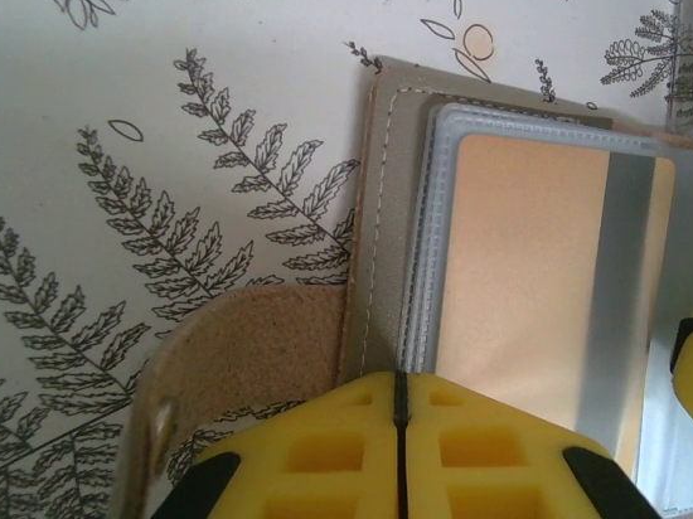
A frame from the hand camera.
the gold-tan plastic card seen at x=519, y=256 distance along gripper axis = 2cm
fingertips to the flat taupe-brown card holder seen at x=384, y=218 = 3cm
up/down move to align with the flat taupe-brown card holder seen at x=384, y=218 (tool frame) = 3cm up
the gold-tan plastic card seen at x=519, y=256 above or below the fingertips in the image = above
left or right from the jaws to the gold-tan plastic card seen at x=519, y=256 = right
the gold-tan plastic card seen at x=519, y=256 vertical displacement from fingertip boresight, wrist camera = 2cm up
